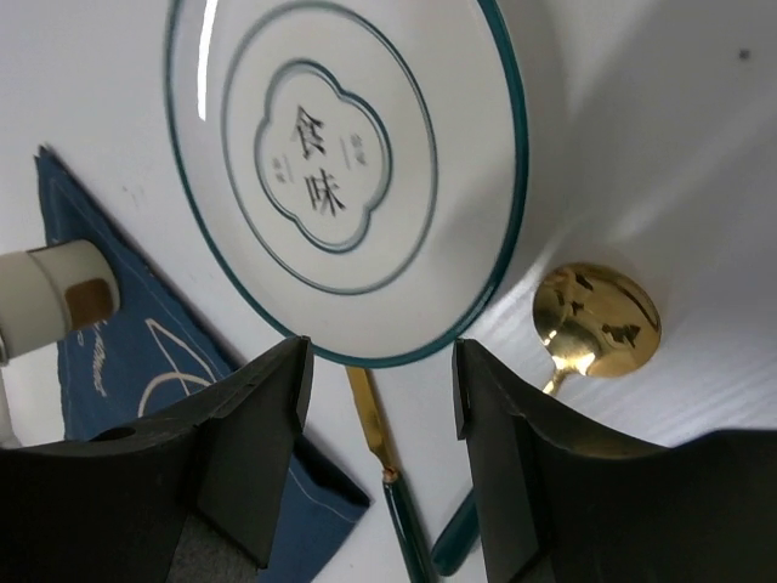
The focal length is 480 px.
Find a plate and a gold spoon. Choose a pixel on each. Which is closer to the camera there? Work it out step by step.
Plate: at (349, 134), depth ≈ 18.9 cm
Gold spoon: at (597, 322), depth ≈ 14.8 cm
Comparison: 14.8 < 18.9
Closer to the camera: gold spoon
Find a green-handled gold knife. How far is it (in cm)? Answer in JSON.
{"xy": [410, 537], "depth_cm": 25.2}
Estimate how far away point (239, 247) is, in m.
0.259
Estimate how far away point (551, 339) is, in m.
0.162
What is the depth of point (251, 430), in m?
0.099
